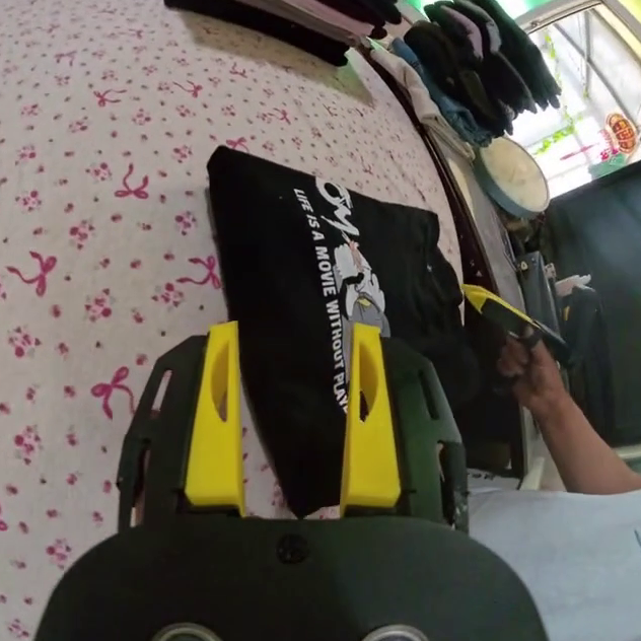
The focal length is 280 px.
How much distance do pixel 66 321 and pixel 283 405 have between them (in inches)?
7.63

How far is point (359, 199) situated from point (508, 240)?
1.08 metres

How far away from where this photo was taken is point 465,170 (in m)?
0.93

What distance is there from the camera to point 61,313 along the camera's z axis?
0.536ft

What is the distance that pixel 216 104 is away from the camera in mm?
308

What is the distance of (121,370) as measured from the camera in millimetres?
187

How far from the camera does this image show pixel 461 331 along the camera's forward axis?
0.53 meters

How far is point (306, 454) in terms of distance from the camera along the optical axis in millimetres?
243

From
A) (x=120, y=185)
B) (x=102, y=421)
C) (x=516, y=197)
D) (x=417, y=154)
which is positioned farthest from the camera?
(x=516, y=197)

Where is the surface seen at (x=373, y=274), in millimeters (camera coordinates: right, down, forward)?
(68, -58, 355)

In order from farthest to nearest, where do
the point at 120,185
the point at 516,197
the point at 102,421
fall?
the point at 516,197 → the point at 120,185 → the point at 102,421

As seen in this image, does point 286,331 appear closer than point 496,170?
Yes

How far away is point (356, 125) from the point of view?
537mm

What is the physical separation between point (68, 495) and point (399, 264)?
47.1cm

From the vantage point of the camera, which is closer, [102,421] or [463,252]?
[102,421]

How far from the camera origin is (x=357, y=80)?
64.2 centimetres

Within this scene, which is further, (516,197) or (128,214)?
(516,197)

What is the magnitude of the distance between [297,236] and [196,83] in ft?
0.97

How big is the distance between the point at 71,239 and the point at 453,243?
75.9 centimetres

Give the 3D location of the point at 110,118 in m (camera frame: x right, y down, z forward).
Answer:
(-0.220, -0.222, 0.207)

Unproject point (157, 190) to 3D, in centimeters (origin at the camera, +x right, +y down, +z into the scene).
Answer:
(-15.9, -13.1, 23.7)

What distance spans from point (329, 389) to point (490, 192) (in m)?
1.22

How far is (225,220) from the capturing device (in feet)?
0.79
